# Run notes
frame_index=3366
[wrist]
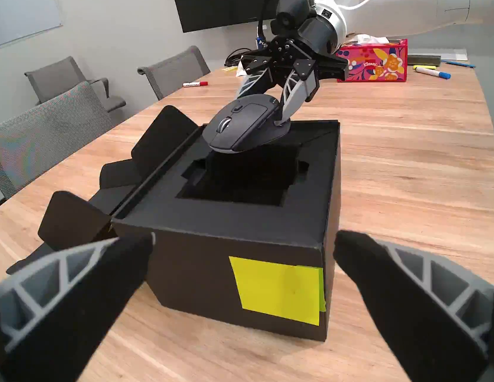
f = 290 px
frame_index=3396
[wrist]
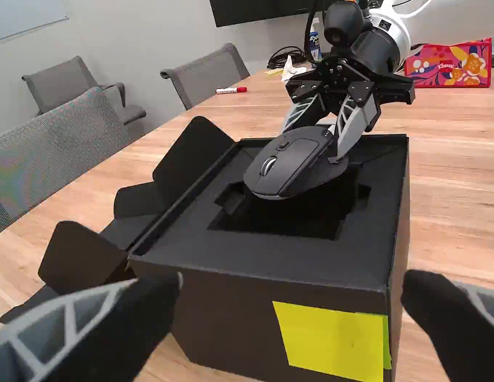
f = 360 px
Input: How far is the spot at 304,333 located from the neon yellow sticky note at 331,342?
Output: 2.1 centimeters
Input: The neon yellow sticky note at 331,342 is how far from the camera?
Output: 24.5 centimeters
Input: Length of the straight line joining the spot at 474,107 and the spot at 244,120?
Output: 59.8 centimeters
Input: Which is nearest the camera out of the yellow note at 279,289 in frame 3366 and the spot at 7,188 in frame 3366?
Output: the yellow note at 279,289 in frame 3366
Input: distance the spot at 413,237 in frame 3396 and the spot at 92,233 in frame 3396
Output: 37.6 centimeters
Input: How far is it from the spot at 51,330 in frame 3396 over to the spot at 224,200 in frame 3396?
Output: 29.6 centimeters
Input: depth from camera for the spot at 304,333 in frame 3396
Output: 25.2 centimeters
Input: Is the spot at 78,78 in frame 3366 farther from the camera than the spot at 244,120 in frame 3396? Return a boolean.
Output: true
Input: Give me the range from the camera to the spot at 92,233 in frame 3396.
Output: 30.2 centimeters
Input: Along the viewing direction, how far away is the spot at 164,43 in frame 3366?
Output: 179.9 centimeters
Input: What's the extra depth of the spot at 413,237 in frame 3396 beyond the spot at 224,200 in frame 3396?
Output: 7.0 centimeters
